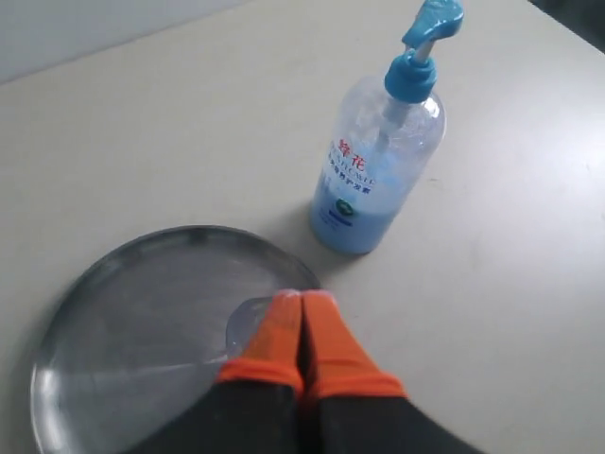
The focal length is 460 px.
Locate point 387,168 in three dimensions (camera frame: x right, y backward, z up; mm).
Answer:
(68, -369, 29)

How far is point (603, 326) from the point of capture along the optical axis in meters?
0.484

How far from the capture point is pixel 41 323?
0.408 meters

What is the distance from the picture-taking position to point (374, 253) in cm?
49.1

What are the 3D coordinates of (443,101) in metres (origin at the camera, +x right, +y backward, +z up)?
(0.195, -0.637, 0.142)

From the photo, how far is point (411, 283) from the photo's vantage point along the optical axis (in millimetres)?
479

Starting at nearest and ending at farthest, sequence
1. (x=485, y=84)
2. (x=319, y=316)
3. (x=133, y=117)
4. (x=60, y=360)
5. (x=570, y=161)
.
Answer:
(x=319, y=316), (x=60, y=360), (x=133, y=117), (x=570, y=161), (x=485, y=84)

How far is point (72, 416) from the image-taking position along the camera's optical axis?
1.212ft

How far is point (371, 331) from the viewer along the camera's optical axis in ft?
1.458

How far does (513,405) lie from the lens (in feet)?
1.399

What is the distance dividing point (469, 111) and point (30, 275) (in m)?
0.551

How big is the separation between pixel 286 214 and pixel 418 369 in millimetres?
201

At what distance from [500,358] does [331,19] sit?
516mm

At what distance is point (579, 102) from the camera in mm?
679

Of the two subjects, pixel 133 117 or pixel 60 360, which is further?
pixel 133 117

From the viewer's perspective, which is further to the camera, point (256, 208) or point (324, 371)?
point (256, 208)

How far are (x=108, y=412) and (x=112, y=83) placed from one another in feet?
1.233

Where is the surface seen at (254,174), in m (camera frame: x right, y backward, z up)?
(-0.052, -0.526, 0.036)

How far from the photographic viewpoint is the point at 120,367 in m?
0.396

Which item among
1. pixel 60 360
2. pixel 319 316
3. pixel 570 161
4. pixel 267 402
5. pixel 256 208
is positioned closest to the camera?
pixel 267 402

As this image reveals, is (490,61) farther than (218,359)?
Yes

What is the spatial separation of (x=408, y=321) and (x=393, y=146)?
0.191 metres

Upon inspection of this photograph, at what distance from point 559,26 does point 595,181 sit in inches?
12.81
